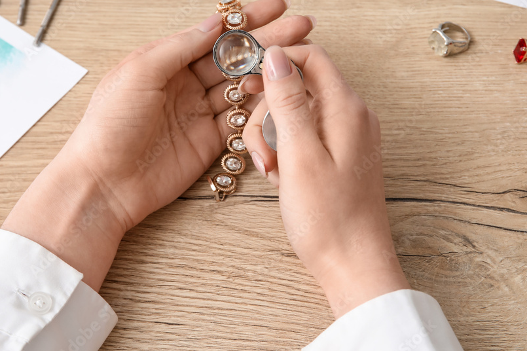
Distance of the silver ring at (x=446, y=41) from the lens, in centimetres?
roughly 48.2 cm
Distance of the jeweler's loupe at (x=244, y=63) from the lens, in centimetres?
roughly 44.3 cm
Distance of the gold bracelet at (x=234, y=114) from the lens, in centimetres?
roughly 47.7 cm
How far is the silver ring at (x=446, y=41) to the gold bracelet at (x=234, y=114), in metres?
roughly 0.175 m
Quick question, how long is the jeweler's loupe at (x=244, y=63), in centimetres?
roughly 9.1 cm
